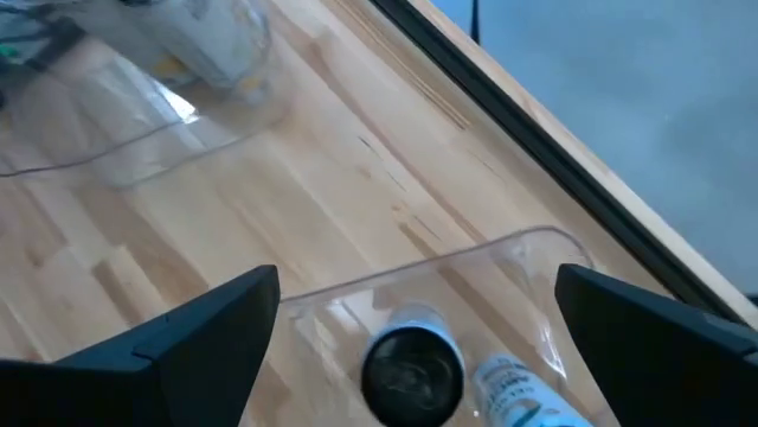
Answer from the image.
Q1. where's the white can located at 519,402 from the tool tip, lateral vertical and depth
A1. Right by 2.7 inches / down by 5.1 inches / forward by 3.0 inches

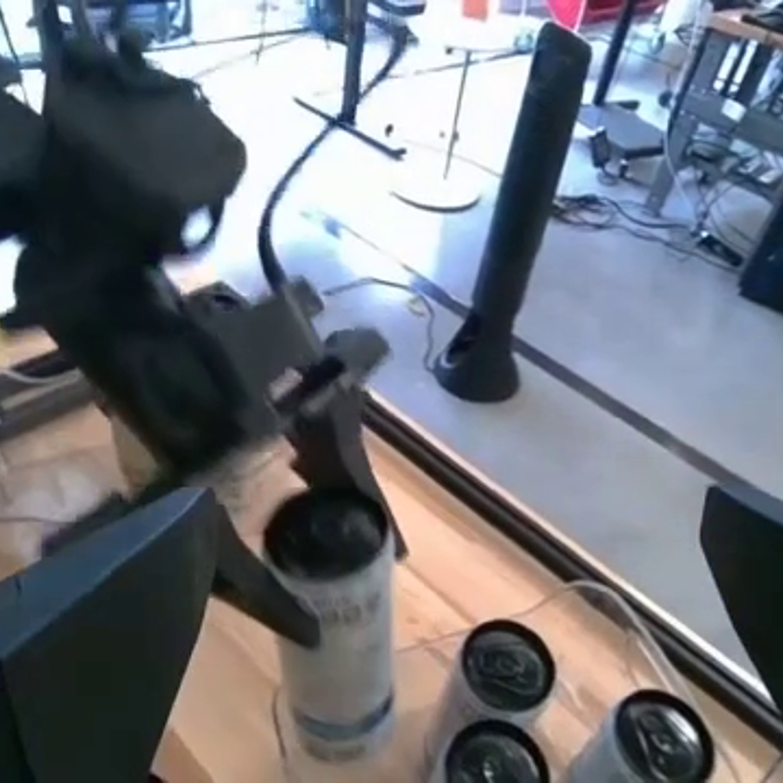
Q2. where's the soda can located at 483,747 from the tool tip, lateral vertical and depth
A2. Right by 1.2 inches / down by 9.4 inches / forward by 6.9 inches

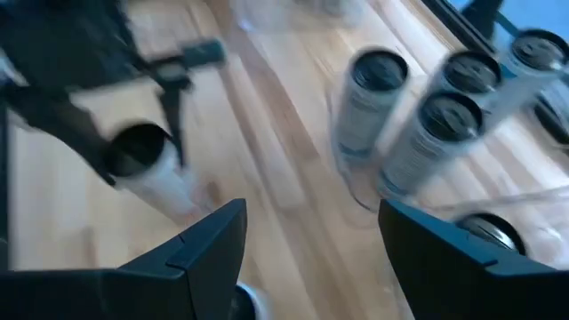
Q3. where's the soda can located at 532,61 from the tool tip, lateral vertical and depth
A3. Right by 8.6 inches / up by 1.9 inches / forward by 7.5 inches

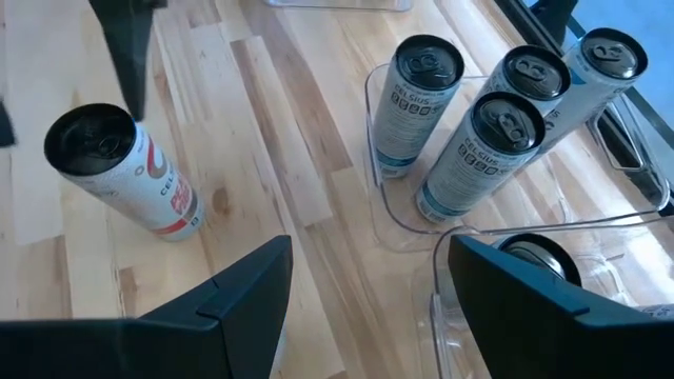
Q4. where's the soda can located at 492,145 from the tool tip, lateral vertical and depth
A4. Right by 3.6 inches / up by 0.1 inches / forward by 5.3 inches

